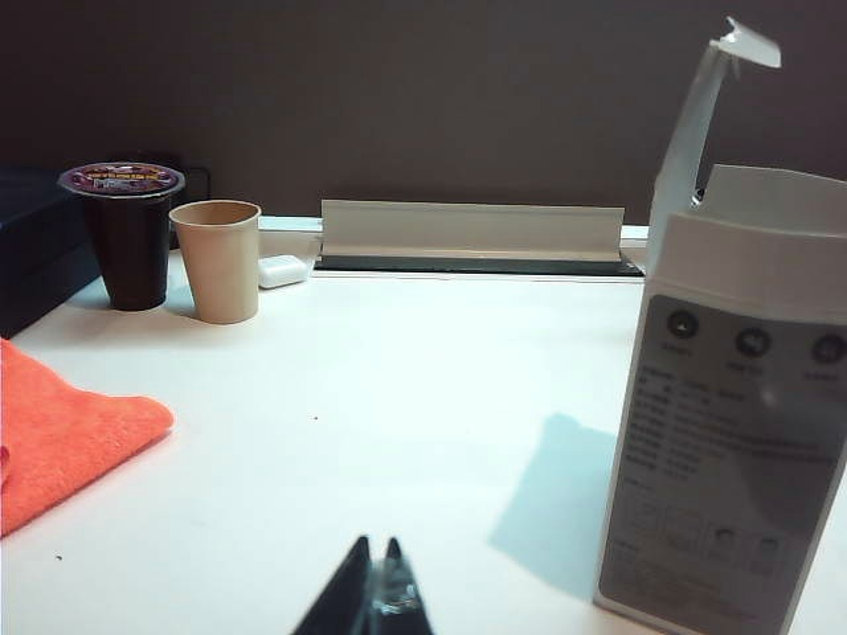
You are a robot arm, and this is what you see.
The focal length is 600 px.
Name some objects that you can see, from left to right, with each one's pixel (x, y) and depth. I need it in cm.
- black box: [46, 255]; 52.9 cm
- orange cloth: [57, 438]; 35.9 cm
- black sealed cup: [127, 205]; 48.6 cm
- brown paper cup: [219, 240]; 49.0 cm
- small white plastic case: [274, 271]; 60.6 cm

